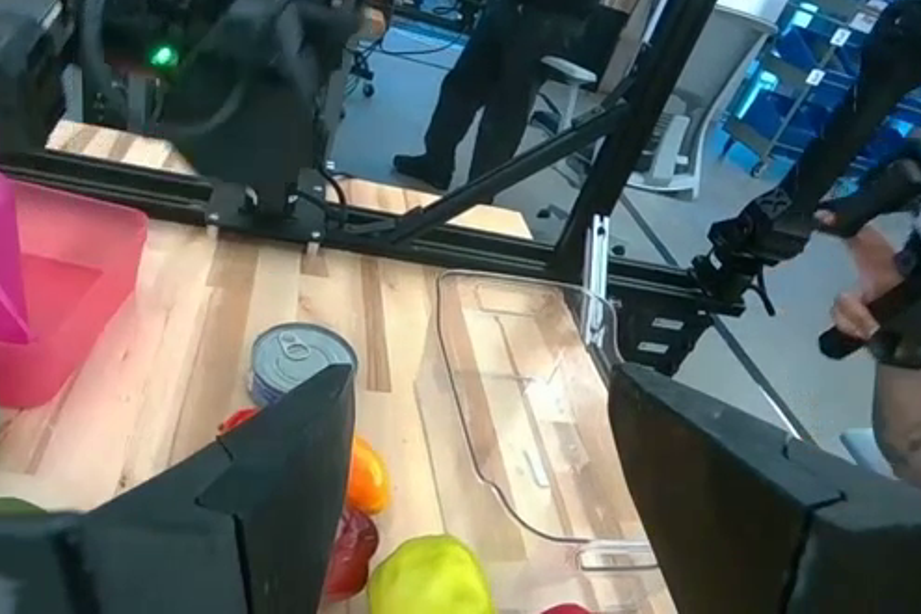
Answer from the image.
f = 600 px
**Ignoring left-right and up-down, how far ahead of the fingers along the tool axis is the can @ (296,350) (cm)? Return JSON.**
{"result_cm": 34.4}

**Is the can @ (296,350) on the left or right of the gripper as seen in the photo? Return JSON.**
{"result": "left"}

